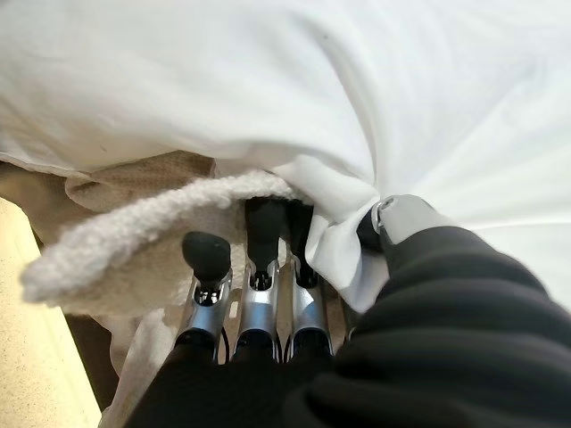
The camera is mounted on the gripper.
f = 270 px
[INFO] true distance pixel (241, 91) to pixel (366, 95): 5.0cm
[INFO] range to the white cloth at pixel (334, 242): 9.4cm
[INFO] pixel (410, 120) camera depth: 12.4cm
